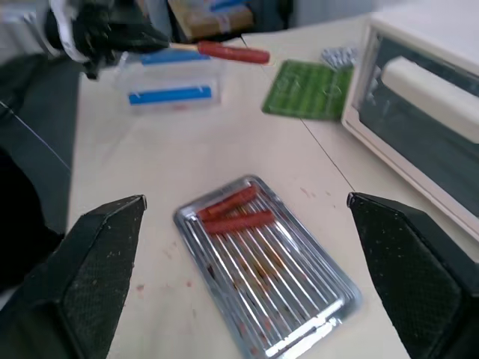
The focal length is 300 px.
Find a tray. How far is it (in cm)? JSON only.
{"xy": [311, 317], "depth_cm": 30.8}
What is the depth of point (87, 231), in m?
0.07
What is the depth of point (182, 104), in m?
0.58
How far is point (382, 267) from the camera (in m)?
0.08
